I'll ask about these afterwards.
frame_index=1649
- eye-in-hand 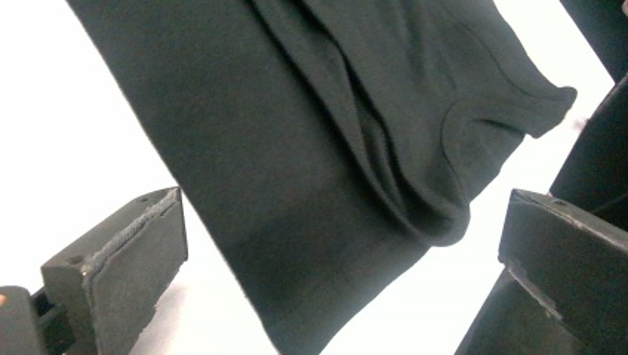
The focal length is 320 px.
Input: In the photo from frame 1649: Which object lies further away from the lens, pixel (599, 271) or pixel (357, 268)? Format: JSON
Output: {"answer": "pixel (357, 268)"}
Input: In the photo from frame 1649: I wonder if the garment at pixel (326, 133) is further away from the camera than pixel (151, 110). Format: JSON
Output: {"answer": true}
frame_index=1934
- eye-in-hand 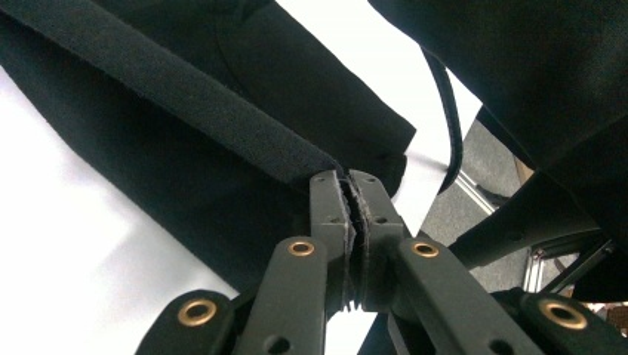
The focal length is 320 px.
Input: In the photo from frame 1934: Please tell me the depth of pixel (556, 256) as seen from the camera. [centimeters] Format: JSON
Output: {"answer_cm": 134.1}
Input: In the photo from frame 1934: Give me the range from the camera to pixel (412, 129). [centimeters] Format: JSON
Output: {"answer_cm": 33.5}
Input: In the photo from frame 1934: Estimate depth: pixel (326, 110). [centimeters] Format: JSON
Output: {"answer_cm": 29.4}
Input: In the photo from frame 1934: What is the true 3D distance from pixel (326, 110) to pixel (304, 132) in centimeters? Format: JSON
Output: {"answer_cm": 3.6}
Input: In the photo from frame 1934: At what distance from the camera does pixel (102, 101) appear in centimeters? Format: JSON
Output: {"answer_cm": 21.1}
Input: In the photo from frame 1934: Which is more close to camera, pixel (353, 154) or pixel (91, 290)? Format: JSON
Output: {"answer": "pixel (91, 290)"}
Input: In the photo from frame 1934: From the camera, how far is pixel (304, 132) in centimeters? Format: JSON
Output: {"answer_cm": 27.4}
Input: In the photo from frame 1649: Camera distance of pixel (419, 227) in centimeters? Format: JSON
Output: {"answer_cm": 16.7}
